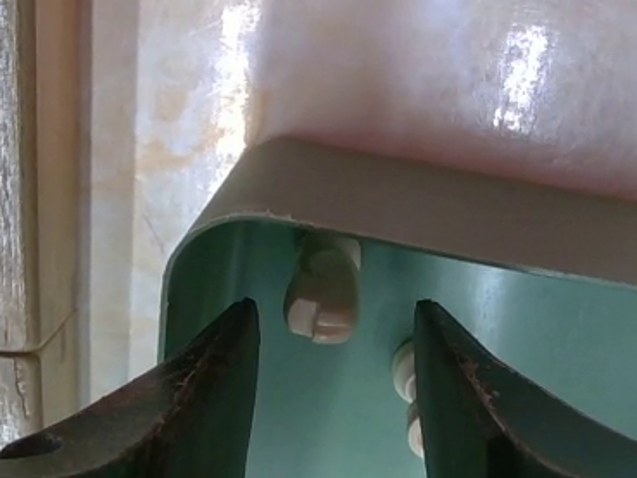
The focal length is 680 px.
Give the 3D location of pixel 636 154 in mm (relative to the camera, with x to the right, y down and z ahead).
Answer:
(78, -21, 161)

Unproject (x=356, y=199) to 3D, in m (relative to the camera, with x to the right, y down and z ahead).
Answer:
(0.007, -0.007, 0.125)

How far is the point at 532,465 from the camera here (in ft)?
0.212

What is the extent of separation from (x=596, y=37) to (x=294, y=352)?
4.32 inches

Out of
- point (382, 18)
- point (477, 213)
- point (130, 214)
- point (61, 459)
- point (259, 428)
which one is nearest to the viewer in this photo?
point (61, 459)

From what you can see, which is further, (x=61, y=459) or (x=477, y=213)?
(x=477, y=213)

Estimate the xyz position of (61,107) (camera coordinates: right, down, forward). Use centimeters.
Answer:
(-5.7, -2.9, 15.2)

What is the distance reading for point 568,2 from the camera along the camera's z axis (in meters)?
0.149

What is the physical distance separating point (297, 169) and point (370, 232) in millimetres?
33

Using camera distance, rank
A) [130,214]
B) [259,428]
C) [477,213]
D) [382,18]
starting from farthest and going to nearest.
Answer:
[259,428], [130,214], [382,18], [477,213]

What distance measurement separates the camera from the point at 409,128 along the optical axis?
0.161 metres

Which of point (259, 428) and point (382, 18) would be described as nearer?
point (382, 18)

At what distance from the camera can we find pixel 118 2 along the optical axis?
6.06 inches

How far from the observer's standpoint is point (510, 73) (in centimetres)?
15.5

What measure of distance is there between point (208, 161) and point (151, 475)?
0.363 feet

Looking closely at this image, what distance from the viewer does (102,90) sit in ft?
0.530

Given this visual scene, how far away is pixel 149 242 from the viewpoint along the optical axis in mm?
176

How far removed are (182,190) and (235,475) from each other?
79 mm

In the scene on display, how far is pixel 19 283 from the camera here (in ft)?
0.500

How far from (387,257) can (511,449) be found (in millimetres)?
103

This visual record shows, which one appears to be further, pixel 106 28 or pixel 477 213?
pixel 106 28

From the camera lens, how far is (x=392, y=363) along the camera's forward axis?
0.185m

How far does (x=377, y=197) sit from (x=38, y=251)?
0.078 metres
